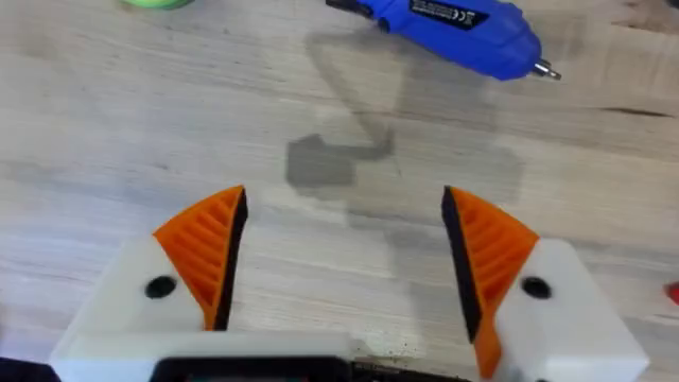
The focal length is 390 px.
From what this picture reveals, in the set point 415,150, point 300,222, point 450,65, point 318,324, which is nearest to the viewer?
point 450,65

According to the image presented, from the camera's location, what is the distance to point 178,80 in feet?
1.032

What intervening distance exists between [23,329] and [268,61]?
37.7 centimetres

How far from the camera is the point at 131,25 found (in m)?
0.304

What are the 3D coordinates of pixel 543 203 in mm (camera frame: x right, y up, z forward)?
(168, -15, 327)

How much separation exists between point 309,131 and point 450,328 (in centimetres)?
22.8

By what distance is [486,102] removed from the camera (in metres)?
0.306

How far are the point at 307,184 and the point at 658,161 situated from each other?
0.286 meters

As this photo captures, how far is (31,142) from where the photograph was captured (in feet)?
1.109

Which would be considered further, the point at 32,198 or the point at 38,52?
the point at 32,198

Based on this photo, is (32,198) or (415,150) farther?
(32,198)

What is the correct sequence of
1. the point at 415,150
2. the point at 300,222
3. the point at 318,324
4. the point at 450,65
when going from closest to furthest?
the point at 450,65 < the point at 415,150 < the point at 300,222 < the point at 318,324

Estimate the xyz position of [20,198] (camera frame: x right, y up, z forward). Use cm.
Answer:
(-29.7, -1.3, 35.5)

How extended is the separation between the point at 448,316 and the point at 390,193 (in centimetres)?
13.4

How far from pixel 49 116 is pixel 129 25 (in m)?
0.109

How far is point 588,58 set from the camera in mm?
292

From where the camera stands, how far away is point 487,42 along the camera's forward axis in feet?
0.835

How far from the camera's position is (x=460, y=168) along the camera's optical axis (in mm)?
322

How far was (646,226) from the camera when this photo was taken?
327 millimetres

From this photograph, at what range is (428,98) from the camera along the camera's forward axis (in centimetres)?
30.7

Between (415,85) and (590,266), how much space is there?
0.733 feet

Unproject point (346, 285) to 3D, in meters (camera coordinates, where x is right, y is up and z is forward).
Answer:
(0.002, -0.094, 0.362)

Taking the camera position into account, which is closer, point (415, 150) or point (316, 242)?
point (415, 150)
